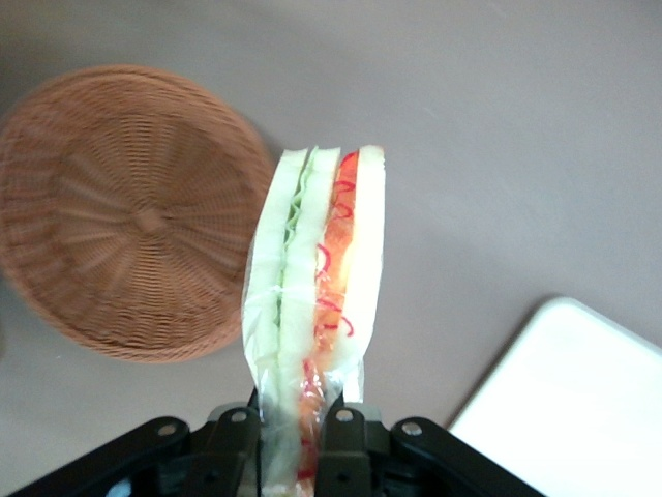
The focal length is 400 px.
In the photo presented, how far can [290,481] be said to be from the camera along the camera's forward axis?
114 mm

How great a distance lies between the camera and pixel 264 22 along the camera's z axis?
39.1cm

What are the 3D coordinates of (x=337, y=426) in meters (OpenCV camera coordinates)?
(0.001, 0.047, 0.110)

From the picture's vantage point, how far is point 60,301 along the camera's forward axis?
16.68 inches

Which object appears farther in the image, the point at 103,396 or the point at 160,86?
the point at 103,396

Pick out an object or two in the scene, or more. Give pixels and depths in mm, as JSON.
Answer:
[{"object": "sandwich", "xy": [316, 280], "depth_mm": 137}]

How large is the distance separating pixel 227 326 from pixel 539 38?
42.4 centimetres

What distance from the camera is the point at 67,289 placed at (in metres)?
0.433

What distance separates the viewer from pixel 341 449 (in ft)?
0.315

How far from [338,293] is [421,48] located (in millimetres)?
348

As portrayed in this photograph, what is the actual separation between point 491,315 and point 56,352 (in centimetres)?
52.2

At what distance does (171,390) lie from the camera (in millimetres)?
494

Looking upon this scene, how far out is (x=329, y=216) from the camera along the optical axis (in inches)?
5.77

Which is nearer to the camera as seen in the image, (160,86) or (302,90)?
(160,86)

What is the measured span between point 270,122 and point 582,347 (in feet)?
1.446

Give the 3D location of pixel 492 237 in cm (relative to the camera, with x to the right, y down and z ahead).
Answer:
(17.6, -1.8, 44.2)

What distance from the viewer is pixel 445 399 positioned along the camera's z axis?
19.43 inches

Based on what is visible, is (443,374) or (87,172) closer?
(87,172)
